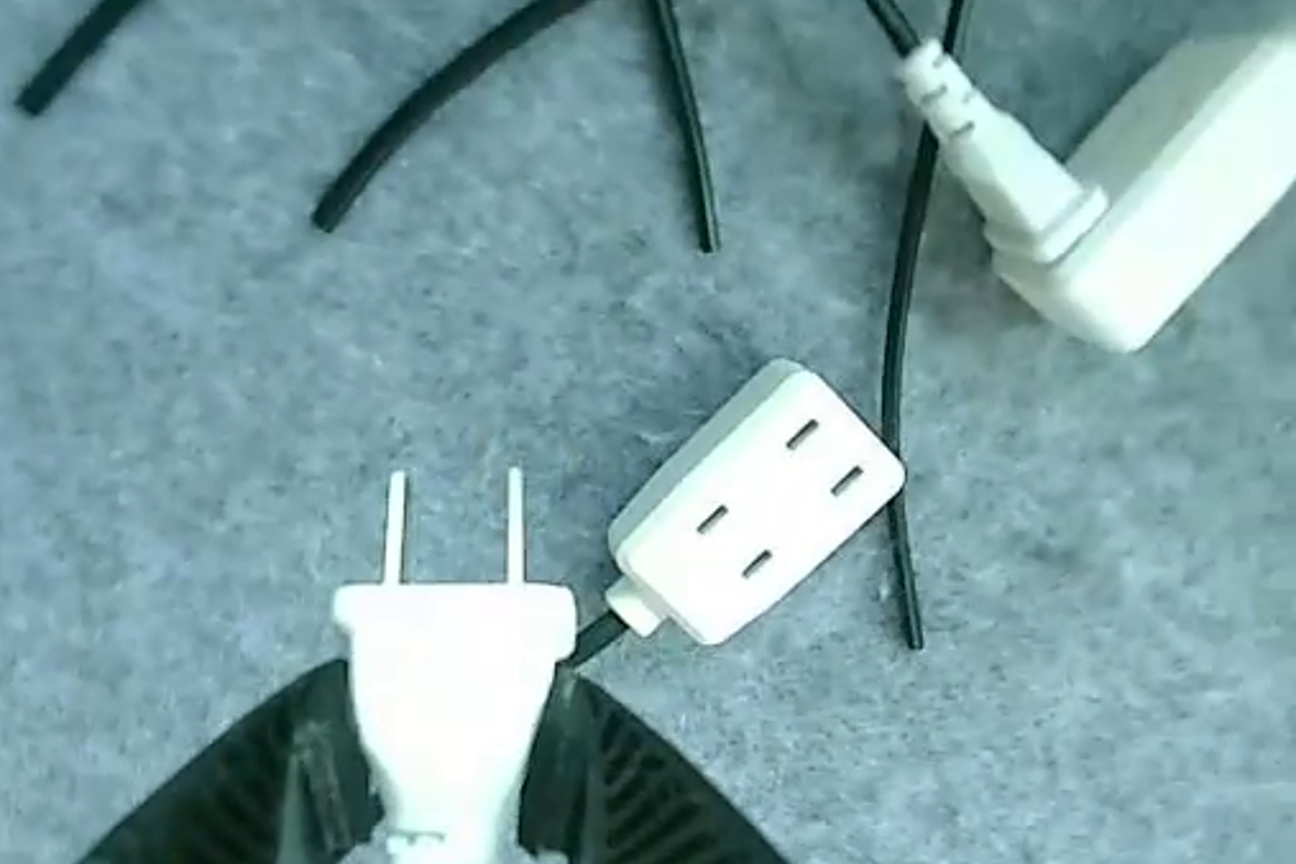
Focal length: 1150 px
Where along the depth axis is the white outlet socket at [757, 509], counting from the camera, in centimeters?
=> Somewhere near 19.7 cm.
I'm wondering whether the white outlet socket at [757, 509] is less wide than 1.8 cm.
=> Nope
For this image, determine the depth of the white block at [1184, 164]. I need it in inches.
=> Close to 6.8 in.
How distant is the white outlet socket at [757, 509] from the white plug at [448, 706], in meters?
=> Approximately 0.093 m.
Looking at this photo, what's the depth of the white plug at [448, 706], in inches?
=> Looks like 4.7 in.
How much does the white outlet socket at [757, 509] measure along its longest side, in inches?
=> I make the white outlet socket at [757, 509] about 2.2 in.
